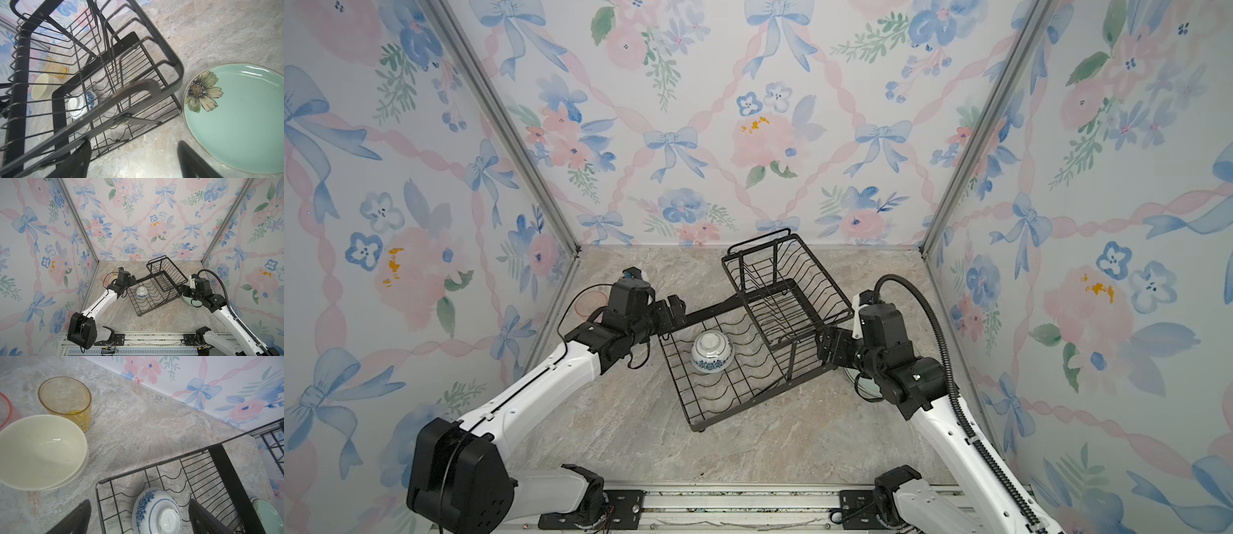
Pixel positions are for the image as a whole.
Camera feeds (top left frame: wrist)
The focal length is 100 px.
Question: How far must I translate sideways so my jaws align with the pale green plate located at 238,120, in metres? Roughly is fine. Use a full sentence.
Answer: The left/right gap between the gripper fingers and the pale green plate located at 238,120 measures 0.22 metres to the right.

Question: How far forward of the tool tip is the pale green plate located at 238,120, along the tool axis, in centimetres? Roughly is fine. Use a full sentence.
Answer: The along-axis distance from the fingertips to the pale green plate located at 238,120 works out to 10 centimetres.

